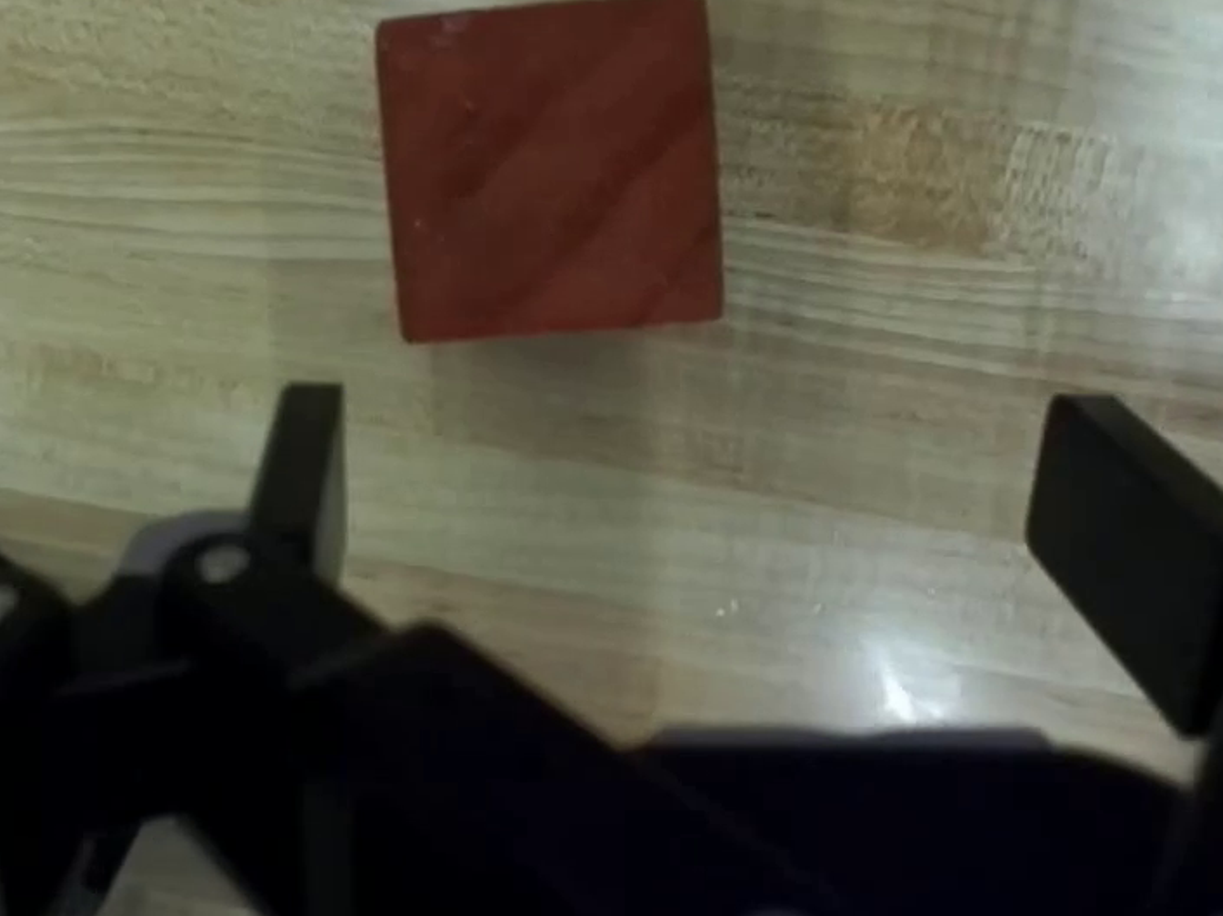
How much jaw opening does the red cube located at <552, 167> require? 1.9 in
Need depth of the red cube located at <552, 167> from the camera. 7.3 in
